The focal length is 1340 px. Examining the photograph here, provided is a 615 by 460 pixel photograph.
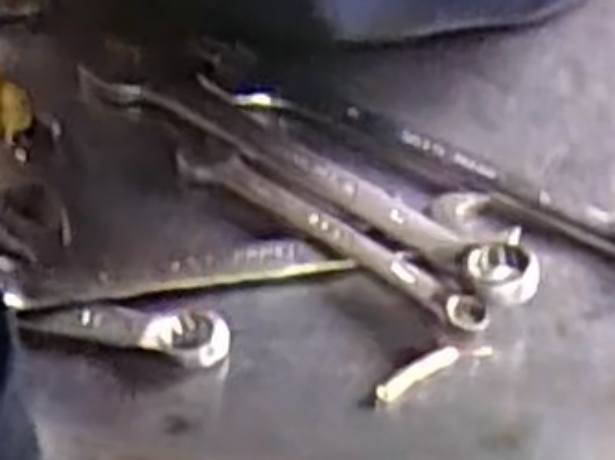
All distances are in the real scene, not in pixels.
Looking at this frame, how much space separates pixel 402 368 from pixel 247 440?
4.8 cm

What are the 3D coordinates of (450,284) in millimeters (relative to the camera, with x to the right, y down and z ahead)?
(42, 16, 391)

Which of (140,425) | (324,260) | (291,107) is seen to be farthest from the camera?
(291,107)

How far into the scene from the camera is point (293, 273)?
1.305 ft

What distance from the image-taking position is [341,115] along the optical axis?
446 millimetres

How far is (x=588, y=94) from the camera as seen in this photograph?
0.471 meters

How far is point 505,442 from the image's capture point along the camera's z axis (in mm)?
362

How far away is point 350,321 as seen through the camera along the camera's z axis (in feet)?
1.282

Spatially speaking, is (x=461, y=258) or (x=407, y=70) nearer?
(x=461, y=258)

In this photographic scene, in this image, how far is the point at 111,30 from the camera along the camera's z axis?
46.8 cm

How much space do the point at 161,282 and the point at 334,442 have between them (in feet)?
0.230

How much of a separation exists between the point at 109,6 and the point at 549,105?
154 mm

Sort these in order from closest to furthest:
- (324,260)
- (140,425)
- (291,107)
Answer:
(140,425), (324,260), (291,107)

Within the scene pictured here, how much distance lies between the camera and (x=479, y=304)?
38.5 cm

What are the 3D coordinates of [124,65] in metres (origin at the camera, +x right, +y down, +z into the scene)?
(-0.061, -0.056, 0.466)

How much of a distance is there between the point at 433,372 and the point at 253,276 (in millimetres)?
61

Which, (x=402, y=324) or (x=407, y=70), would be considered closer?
(x=402, y=324)

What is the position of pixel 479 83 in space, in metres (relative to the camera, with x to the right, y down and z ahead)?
(0.060, -0.052, 0.471)

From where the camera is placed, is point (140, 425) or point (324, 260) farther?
point (324, 260)

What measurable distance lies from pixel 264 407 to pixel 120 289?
2.19 inches

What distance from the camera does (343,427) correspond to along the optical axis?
1.198ft

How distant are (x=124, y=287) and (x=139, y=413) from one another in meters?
0.040

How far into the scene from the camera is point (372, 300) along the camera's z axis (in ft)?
1.298
